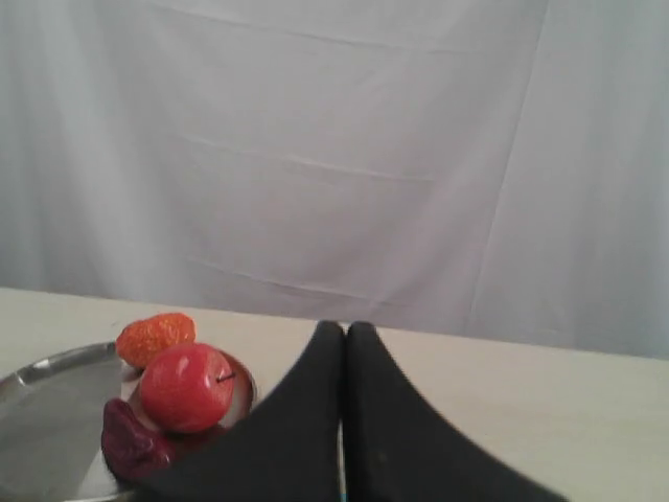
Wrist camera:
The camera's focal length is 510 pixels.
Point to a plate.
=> [51, 417]
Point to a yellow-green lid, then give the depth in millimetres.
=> This photo doesn't show any yellow-green lid.
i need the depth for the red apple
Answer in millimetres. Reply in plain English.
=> Roughly 451 millimeters.
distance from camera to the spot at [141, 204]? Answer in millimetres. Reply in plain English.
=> 1126 millimeters, roughly.
